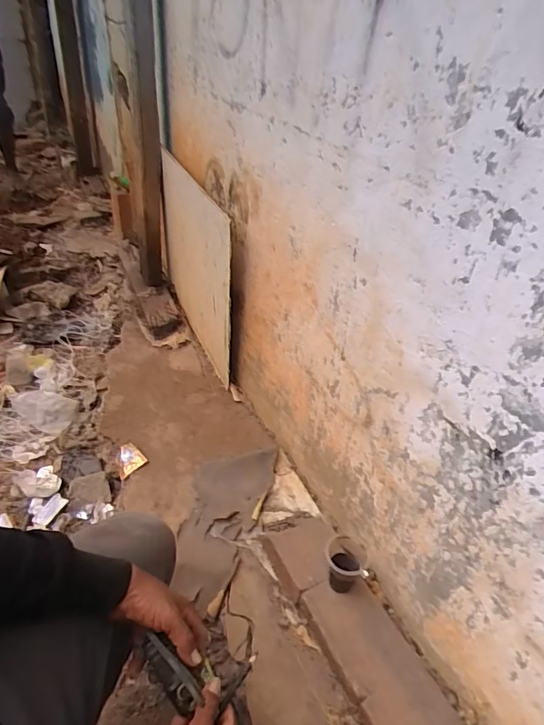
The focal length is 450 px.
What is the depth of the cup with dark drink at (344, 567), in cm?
77.0
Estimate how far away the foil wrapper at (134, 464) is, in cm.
106.9
